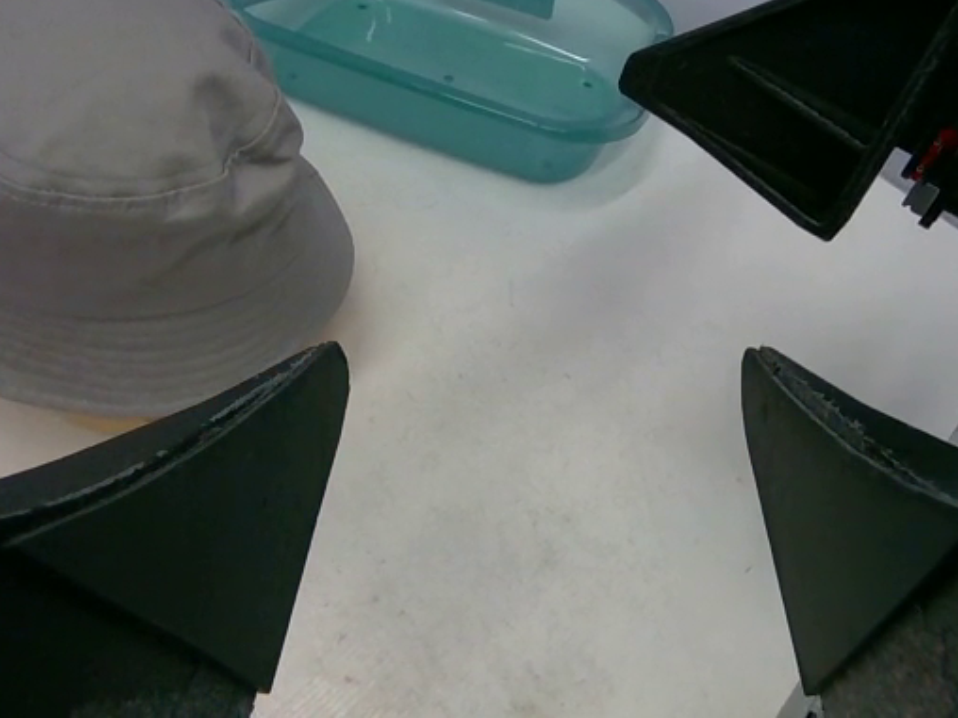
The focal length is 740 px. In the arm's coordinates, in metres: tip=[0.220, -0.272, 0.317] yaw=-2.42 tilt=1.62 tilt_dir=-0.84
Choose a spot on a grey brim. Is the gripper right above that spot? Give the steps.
Grey brim: at (142, 368)
Where the gripper would land: (442, 702)
Gap right in the picture ≈ -0.161 m
Gap up in the picture ≈ 0.109 m
Picture right, in the arm's axes = (cos(yaw), sin(yaw)) = (cos(-2.42), sin(-2.42)) = (-0.751, -0.661)
Picture up, in the arm's axes = (-sin(yaw), cos(yaw)) = (0.661, -0.751)
Move = gap right × picture right + gap up × picture up = -0.161 × (-0.751, -0.661) + 0.109 × (0.661, -0.751) = (0.193, 0.025) m
Target = tip + move = (0.220, -0.272) + (0.193, 0.025) = (0.413, -0.247) m
Distance to move = √(0.193² + 0.025²) = 0.195 m
Lined up (within 0.02 m)? 0.195 ≥ 0.02, so no
